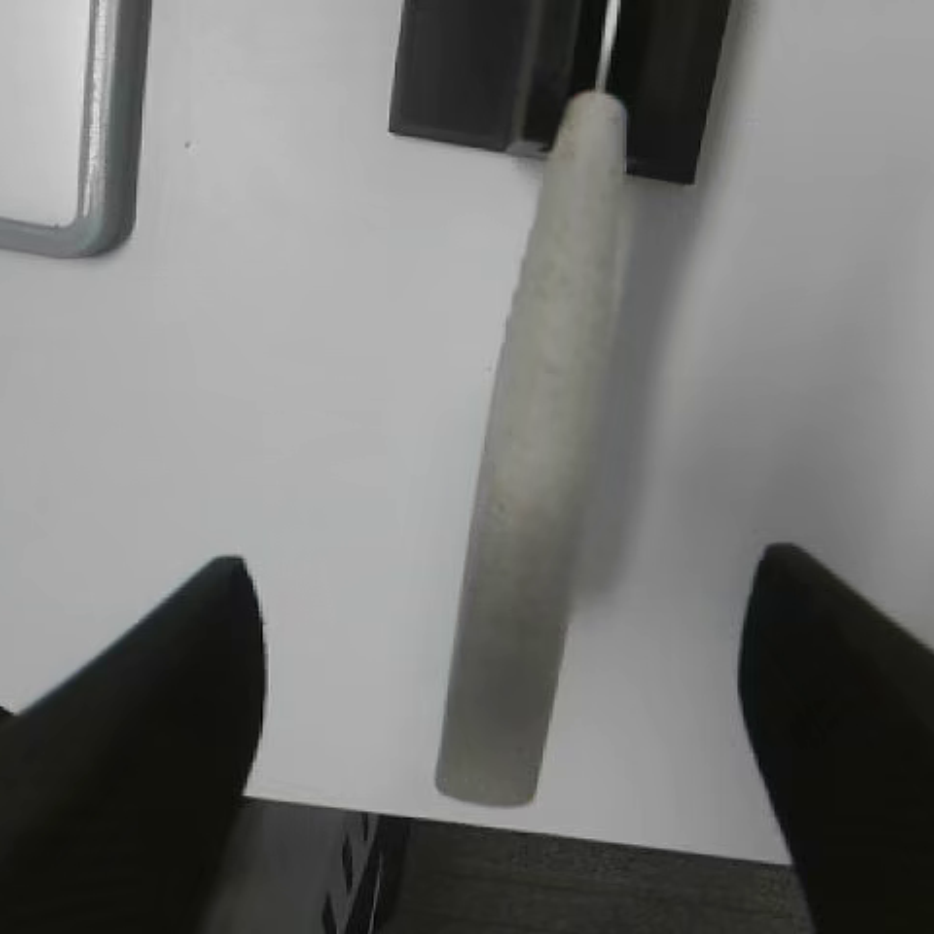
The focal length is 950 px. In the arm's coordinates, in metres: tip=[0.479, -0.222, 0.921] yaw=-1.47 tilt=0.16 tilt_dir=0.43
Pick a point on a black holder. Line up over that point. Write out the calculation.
Black holder: at (487, 69)
Going straight down, the gripper lands at: (509, 579)
Error right in the image ≈ -0.008 m
Error up in the image ≈ 0.078 m
Image right, in the arm's axes = (cos(yaw), sin(yaw)) = (cos(-1.47), sin(-1.47)) = (0.101, -0.995)
Image up, in the arm's axes = (-sin(yaw), cos(yaw)) = (0.995, 0.101)
Move = error right * image right + error up * image up = -0.008 * (0.101, -0.995) + 0.078 * (0.995, 0.101) = (0.077, 0.016) m
New position = tip + move = (0.479, -0.222) + (0.077, 0.016) = (0.556, -0.206) m
Length of the move = sqrt(0.077^2 + 0.016^2) = 0.079 m
Lined up before the move (within 0.02 m)? 0.079 >= 0.02, so no
